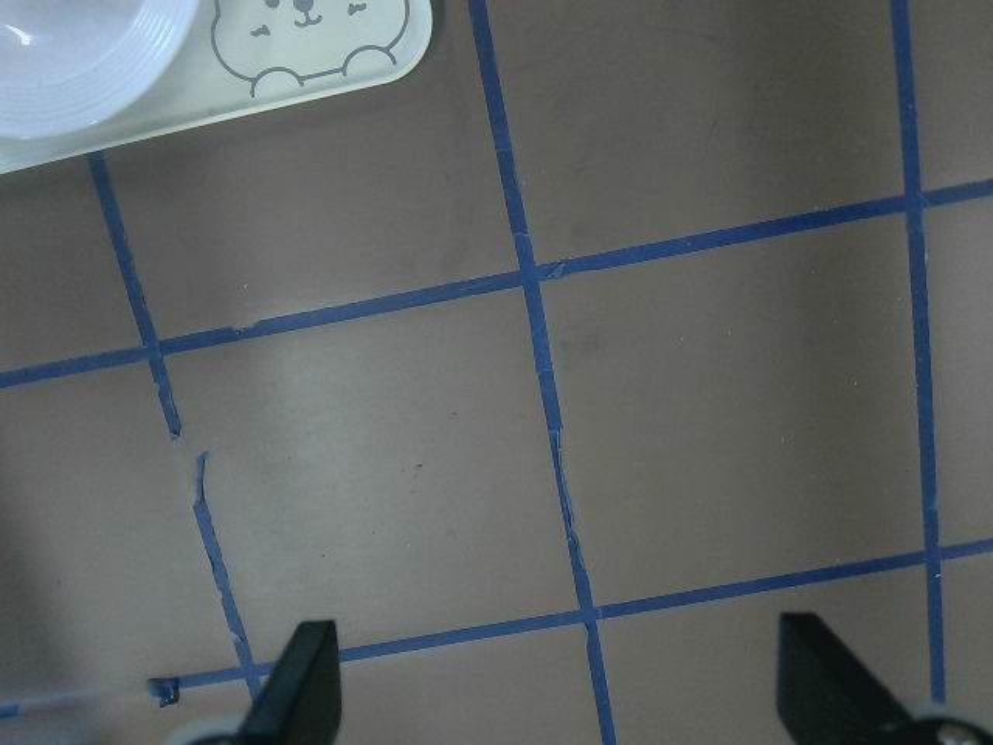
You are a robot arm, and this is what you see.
For the fingertips to be even with the round plate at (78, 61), the arm must advance 11.1 inches.
The up/down offset of the round plate from the tool axis, in the tool frame, is 8.2 inches up.
Centering the tool tip on the round plate calls for a sideways translation of 10.2 inches to the left.
